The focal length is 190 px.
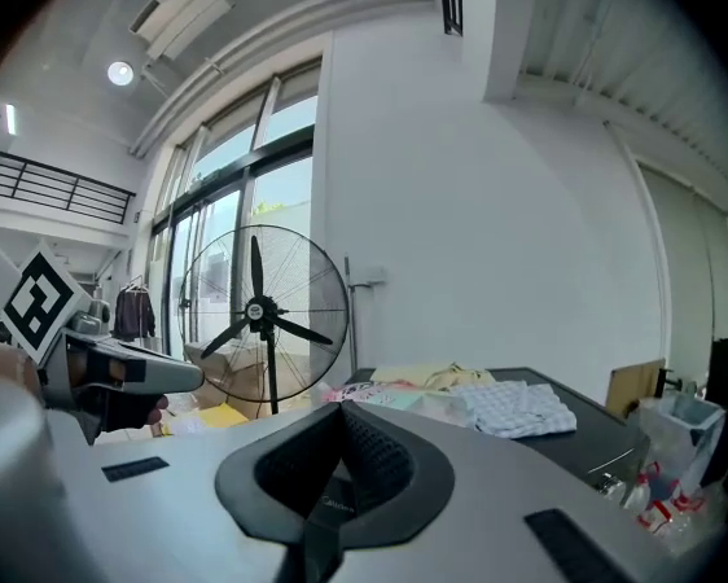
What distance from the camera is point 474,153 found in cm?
89.4

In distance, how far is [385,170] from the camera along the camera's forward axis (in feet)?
3.273

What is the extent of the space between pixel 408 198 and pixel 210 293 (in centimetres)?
196.6

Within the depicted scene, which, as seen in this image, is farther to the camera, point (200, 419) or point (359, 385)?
point (200, 419)

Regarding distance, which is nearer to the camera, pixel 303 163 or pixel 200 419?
pixel 200 419

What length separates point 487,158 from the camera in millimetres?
877

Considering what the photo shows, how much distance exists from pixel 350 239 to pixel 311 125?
1.392 meters

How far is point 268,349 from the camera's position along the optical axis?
818 millimetres

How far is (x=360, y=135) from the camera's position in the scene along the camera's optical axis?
105.8 centimetres

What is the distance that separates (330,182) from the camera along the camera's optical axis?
1071 mm

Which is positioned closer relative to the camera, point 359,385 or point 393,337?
point 359,385

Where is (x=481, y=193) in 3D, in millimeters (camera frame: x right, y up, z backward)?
(593, 495, -874)

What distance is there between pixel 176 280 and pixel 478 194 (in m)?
3.094

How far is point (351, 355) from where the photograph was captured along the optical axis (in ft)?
2.957

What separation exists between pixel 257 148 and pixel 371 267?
1.873 m

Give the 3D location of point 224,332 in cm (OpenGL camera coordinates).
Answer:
(-58.4, -16.6, -69.5)

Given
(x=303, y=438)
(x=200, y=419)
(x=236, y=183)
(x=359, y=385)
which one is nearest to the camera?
(x=303, y=438)

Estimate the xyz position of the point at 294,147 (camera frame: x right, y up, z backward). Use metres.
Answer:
(-0.591, 1.309, -1.486)

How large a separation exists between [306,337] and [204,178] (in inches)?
100.84

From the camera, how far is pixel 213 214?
5.899 ft

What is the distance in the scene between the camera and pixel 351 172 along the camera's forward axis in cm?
104.4

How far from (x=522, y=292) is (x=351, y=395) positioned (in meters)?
0.908

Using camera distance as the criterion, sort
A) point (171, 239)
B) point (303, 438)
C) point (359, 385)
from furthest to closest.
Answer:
point (171, 239)
point (359, 385)
point (303, 438)
